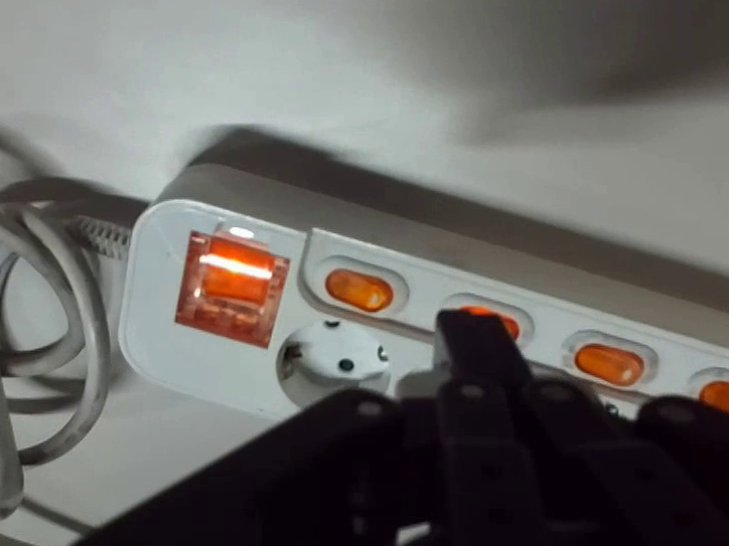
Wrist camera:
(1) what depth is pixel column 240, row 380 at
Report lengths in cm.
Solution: It's 25.5 cm away.
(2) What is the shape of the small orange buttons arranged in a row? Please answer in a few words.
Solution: Elongated with rounded ends
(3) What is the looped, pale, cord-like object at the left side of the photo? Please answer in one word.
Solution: Cable
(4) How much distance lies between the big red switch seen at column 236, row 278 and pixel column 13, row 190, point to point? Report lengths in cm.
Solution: Around 10.3 cm, point to point.
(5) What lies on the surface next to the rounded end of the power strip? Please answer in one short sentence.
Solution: A coiled cable lies next to the rounded end of the power strip.
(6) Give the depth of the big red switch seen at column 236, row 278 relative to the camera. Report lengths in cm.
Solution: Looks like 23.8 cm.
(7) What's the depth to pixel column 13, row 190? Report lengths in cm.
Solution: Maybe 27.4 cm.
